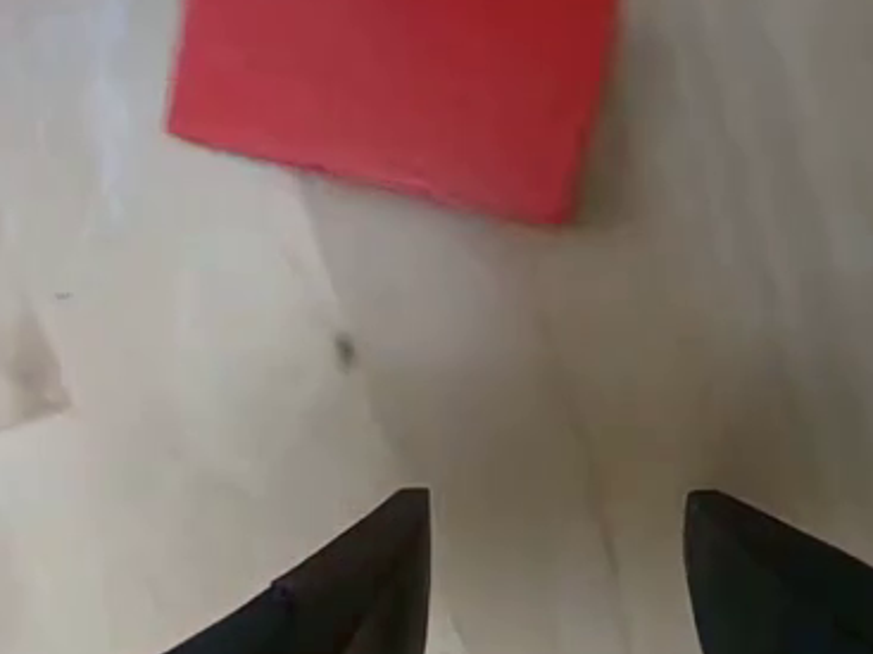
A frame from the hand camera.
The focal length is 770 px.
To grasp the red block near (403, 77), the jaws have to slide left.
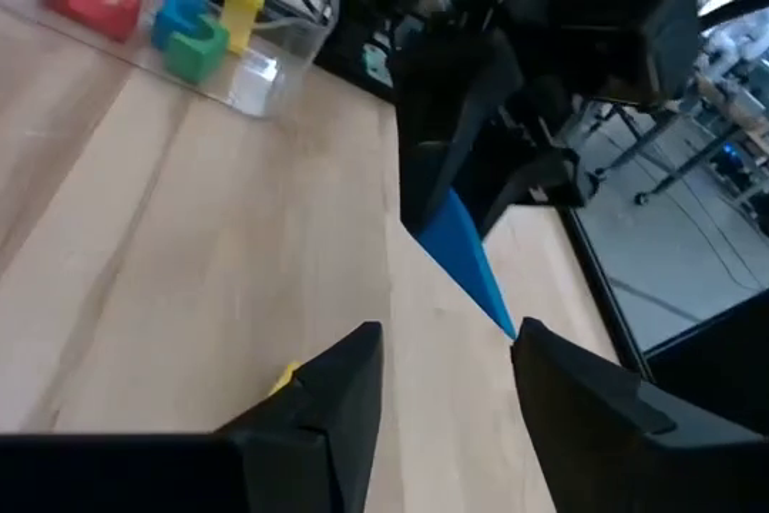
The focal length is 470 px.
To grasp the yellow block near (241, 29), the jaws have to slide left.
